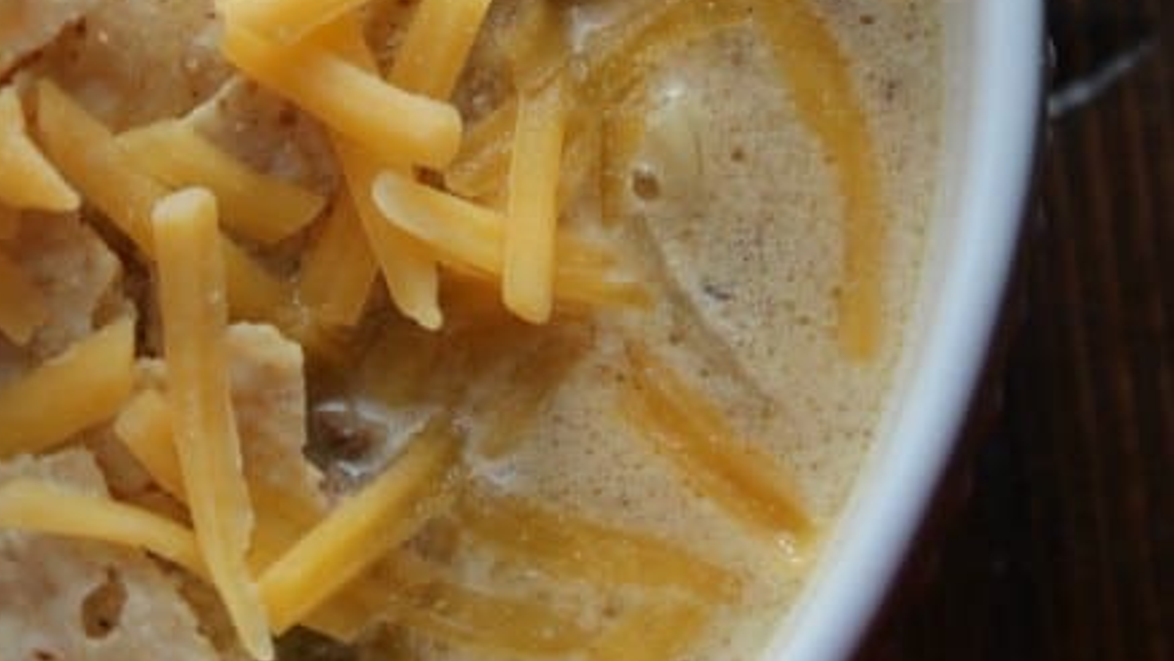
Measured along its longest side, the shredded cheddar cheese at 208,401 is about 3 cm.
